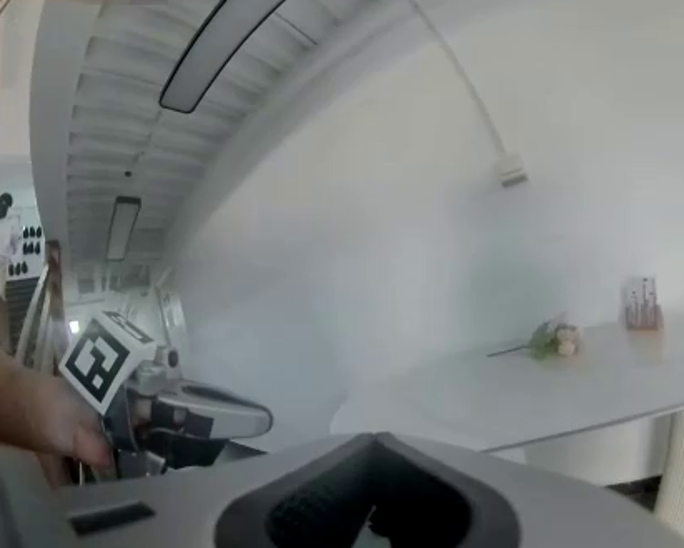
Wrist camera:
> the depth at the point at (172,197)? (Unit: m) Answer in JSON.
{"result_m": 2.499}
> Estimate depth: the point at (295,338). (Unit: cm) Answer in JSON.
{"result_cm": 145.1}
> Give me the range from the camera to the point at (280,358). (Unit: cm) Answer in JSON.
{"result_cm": 155.4}
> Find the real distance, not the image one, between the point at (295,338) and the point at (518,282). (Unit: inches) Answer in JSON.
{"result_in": 46.8}
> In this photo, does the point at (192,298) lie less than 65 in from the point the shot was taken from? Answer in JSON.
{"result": false}
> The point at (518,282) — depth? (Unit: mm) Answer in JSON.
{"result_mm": 750}
